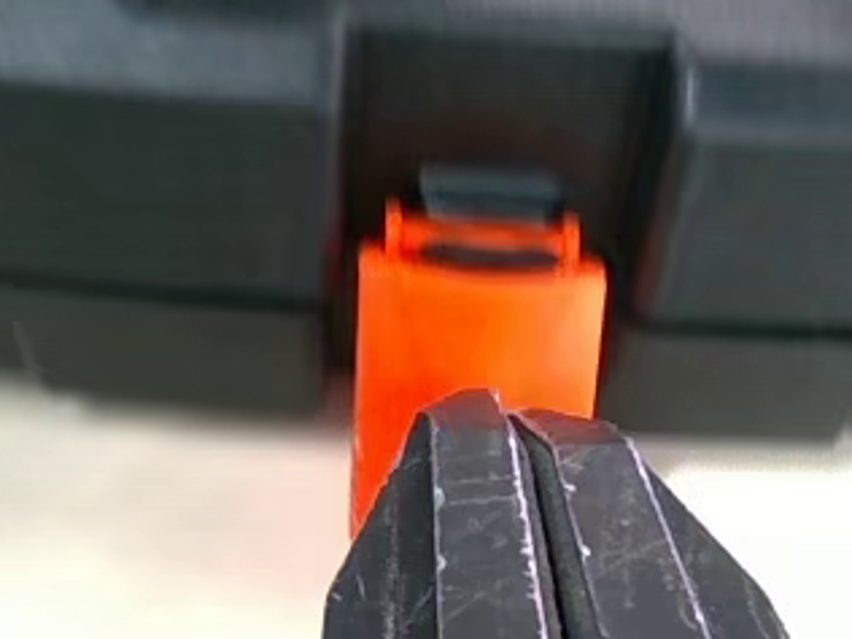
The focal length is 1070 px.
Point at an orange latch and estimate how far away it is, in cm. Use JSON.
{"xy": [478, 357], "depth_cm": 10.8}
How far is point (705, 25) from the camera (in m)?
0.117
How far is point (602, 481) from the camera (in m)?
0.079
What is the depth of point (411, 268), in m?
0.111
